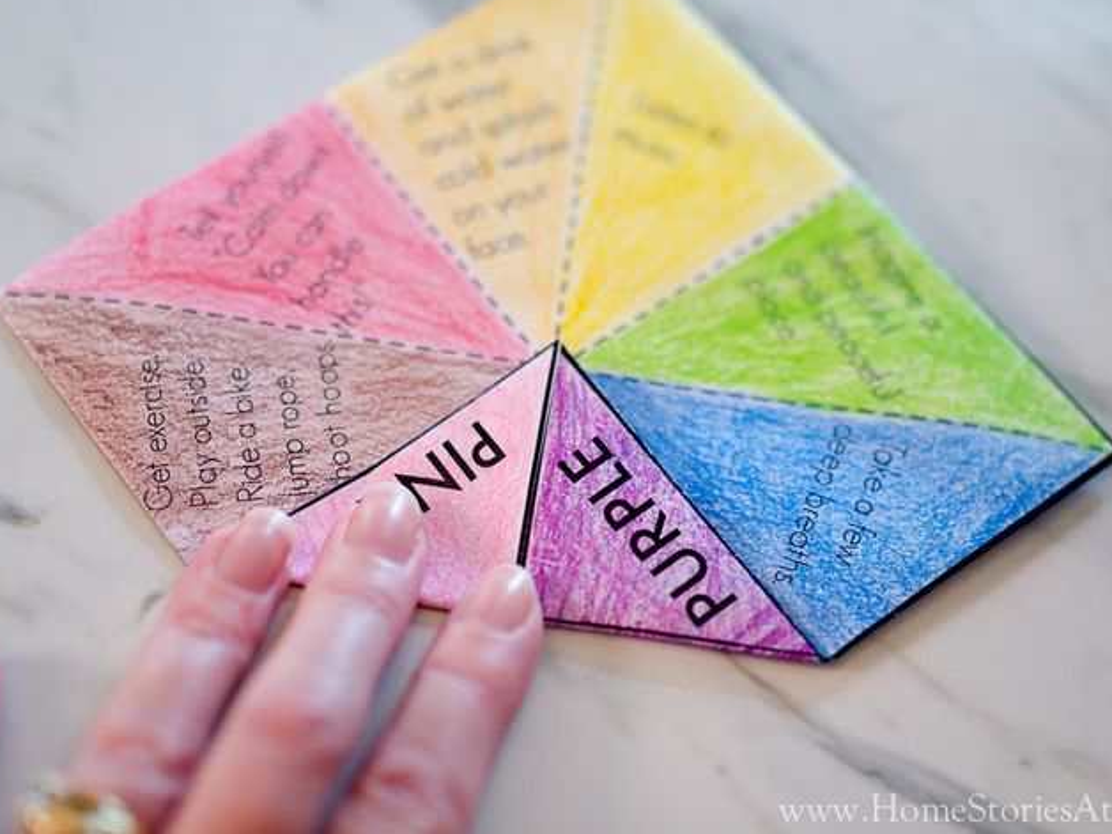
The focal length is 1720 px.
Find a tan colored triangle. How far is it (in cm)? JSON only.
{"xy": [232, 402], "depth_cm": 22.6}
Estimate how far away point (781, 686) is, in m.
0.217
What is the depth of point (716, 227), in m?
0.246
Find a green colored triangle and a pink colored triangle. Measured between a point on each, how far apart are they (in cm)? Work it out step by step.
Green colored triangle: pixel (847, 332), depth ≈ 23.9 cm
Pink colored triangle: pixel (287, 248), depth ≈ 23.9 cm
Offset across the image ≈ 7.9 cm
Depth offset = 23.9 - 23.9 = 0.0 cm
Total distance = √(offset across the image² + depth offset²) = √(7.9² + 0.0²) = 7.9 cm
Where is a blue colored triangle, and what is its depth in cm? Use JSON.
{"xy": [841, 494], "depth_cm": 22.7}
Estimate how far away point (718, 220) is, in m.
0.247
